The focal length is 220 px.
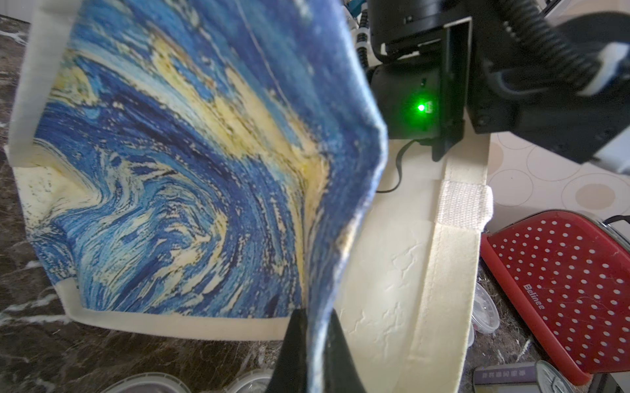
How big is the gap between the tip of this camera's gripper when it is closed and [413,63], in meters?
0.156

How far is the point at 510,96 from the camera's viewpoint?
11.9 centimetres

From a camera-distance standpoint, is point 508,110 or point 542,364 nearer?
point 508,110

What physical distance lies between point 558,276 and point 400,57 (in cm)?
52.4

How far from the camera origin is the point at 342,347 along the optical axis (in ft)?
0.232

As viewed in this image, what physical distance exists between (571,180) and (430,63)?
0.716 m

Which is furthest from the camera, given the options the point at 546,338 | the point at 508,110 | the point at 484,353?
the point at 546,338

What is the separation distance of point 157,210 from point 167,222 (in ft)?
0.039

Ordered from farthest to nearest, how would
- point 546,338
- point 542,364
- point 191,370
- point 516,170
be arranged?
point 516,170
point 546,338
point 542,364
point 191,370

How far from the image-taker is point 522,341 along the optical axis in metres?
0.421

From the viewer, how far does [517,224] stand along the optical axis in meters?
0.464

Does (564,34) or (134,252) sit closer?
(564,34)

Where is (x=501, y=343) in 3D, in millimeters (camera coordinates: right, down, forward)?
(339, 247, 392)

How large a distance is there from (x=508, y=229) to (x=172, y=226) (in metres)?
0.620

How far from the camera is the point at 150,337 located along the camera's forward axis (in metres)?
0.192

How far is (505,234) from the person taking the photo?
0.479 m

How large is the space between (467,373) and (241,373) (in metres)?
0.327

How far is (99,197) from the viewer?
0.556 ft

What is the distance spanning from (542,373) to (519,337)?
190 mm

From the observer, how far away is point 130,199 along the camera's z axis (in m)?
0.171

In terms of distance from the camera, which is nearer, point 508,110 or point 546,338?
point 508,110

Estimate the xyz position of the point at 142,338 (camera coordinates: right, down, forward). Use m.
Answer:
(-0.146, 0.115, 0.189)

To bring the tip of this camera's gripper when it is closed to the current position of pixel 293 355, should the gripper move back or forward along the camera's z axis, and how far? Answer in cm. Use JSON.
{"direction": "back", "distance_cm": 2.8}

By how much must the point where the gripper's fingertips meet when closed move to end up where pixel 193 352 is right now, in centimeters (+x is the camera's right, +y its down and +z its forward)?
(-10.8, 8.2, 10.4)

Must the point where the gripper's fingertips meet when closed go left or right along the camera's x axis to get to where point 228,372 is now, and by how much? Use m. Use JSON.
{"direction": "left", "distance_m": 0.077}

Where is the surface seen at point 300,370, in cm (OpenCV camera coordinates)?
(-0.3, 4.8, 6.4)

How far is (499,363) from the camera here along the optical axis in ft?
1.191
